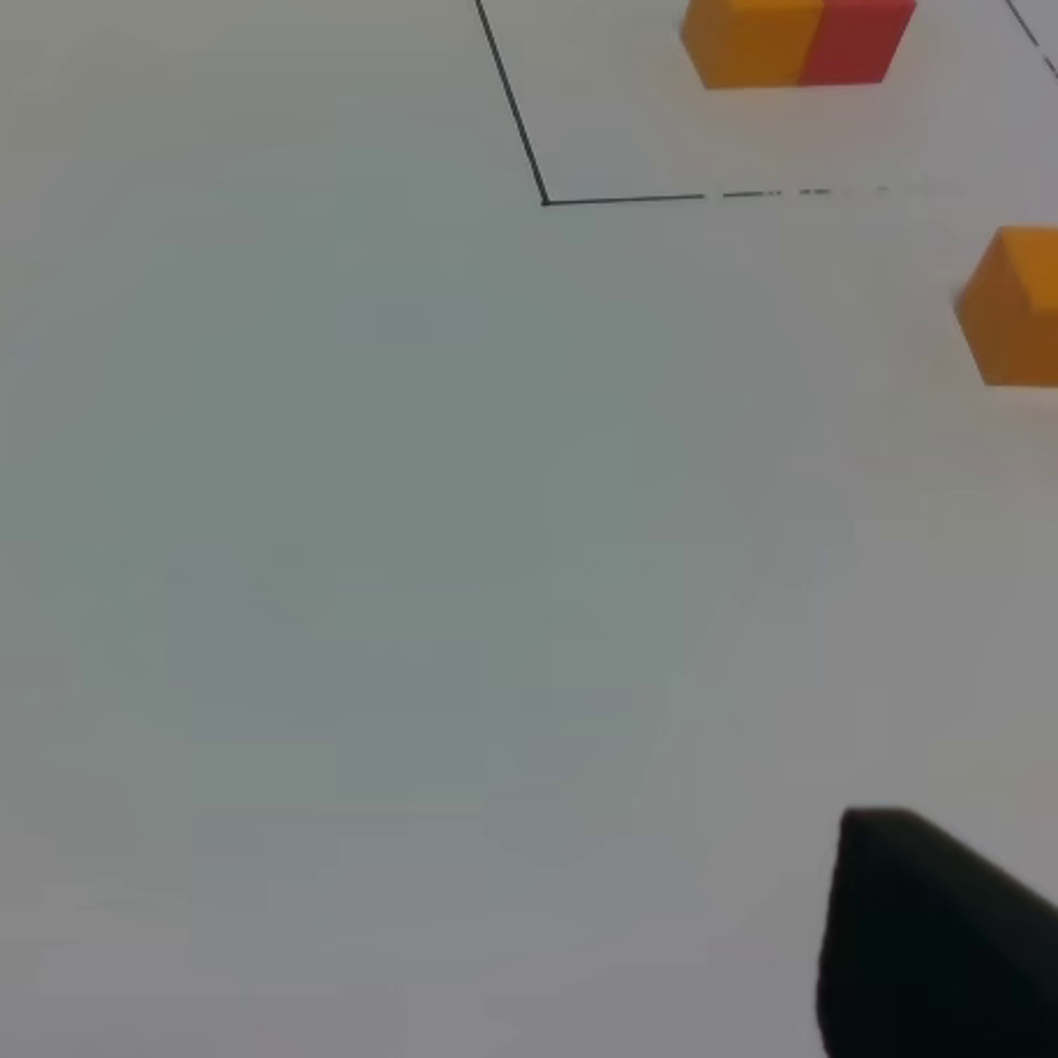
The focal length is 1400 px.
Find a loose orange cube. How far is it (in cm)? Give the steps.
Position in the image: (1026, 308)
Opposite edges: (1016, 227), (1016, 384)
Size in pixels = 384 − 227 = 157 px
Real size ≈ 5.2 cm
Depth = focal length × real size / size in pixels = 1400 × 5.2 / 157 = 46.4 cm
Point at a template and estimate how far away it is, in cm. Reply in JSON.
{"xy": [615, 123], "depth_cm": 55.5}
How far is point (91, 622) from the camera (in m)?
0.384
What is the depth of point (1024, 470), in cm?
45.0
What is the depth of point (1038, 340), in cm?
45.9
